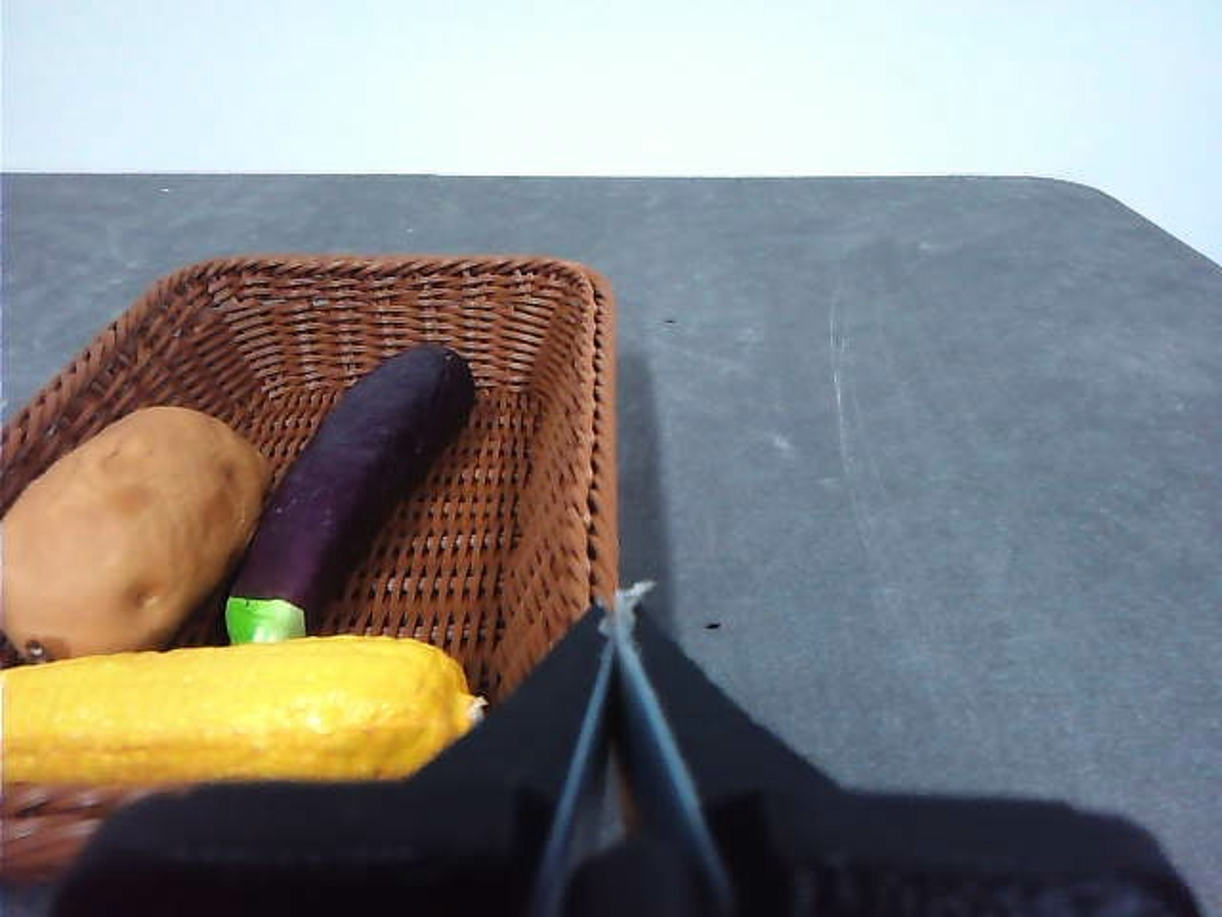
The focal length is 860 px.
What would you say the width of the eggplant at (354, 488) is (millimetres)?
Roughly 38 mm

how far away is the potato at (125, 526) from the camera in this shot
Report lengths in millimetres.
Roughly 230 mm

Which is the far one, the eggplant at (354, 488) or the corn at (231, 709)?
The eggplant

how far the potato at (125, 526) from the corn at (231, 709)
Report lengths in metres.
Roughly 0.07 m

